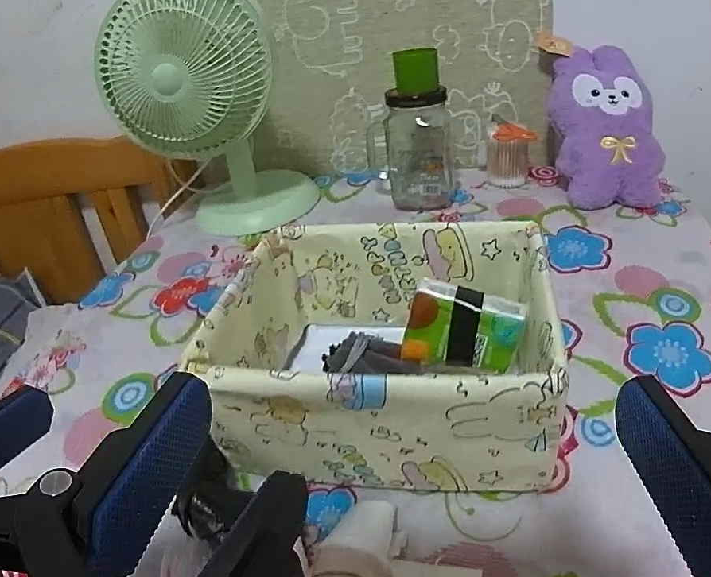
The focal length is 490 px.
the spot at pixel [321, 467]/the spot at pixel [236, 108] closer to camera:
the spot at pixel [321, 467]
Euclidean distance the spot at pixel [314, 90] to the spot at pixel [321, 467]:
549 mm
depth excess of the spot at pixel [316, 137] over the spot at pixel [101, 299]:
191 mm
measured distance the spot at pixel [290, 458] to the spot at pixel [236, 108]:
366 mm
